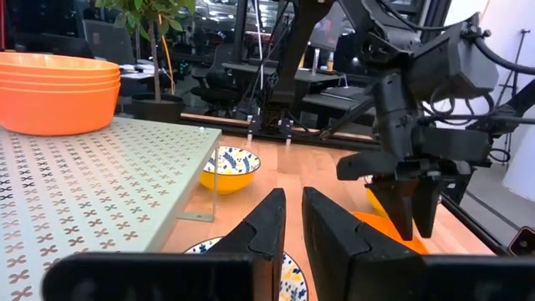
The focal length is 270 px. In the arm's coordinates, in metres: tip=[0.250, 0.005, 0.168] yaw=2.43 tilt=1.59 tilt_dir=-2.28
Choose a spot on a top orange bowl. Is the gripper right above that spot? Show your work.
Top orange bowl: at (69, 69)
Spot straight below the gripper: (278, 288)
Error right in the picture ~ -0.205 m
Error up in the picture ~ 0.168 m
Picture right, in the arm's axes = (cos(yaw), sin(yaw)) = (cos(2.43), sin(2.43)) = (-0.757, 0.653)
Picture up, in the arm's axes = (-sin(yaw), cos(yaw)) = (-0.653, -0.757)
Move = error right * picture right + error up * picture up = -0.205 * (-0.757, 0.653) + 0.168 * (-0.653, -0.757) = (0.045, -0.261) m
New position = tip + move = (0.250, 0.005) + (0.045, -0.261) = (0.295, -0.256) m
Length of the move = sqrt(0.045**2 + (-0.261)**2) = 0.265 m
Lined up (within 0.02 m)? 0.265 >= 0.02, so no
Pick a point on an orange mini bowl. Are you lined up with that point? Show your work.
Orange mini bowl: at (42, 113)
Spot straight below the gripper: (278, 288)
Error right in the picture ~ -0.225 m
Error up in the picture ~ 0.153 m
Picture right, in the arm's axes = (cos(yaw), sin(yaw)) = (cos(2.43), sin(2.43)) = (-0.757, 0.653)
Picture up, in the arm's axes = (-sin(yaw), cos(yaw)) = (-0.653, -0.757)
Move = error right * picture right + error up * picture up = -0.225 * (-0.757, 0.653) + 0.153 * (-0.653, -0.757) = (0.070, -0.263) m
New position = tip + move = (0.250, 0.005) + (0.070, -0.263) = (0.320, -0.258) m
Length of the move = sqrt(0.070**2 + (-0.263)**2) = 0.272 m
Lined up (within 0.02 m)? 0.272 >= 0.02, so no
